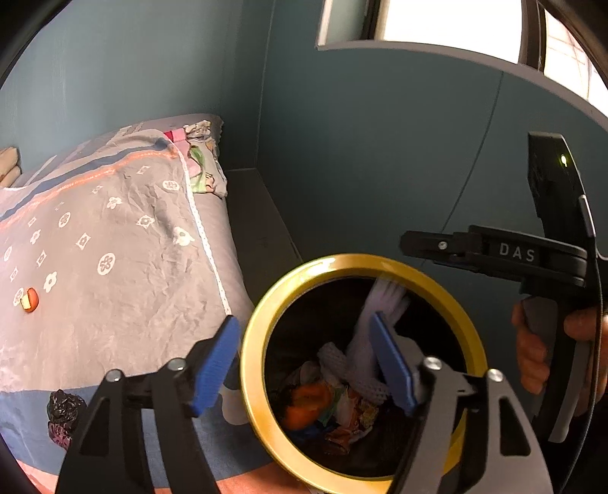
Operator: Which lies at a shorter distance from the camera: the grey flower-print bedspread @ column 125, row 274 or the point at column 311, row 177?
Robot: The grey flower-print bedspread @ column 125, row 274.
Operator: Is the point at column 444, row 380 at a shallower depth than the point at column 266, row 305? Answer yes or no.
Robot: Yes.
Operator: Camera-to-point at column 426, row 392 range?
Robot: 6.7 centimeters.
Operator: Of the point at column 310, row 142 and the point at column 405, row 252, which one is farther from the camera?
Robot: The point at column 310, row 142.
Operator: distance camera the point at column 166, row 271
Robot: 30.2 centimeters.
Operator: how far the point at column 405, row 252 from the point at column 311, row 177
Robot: 74.7 centimeters.
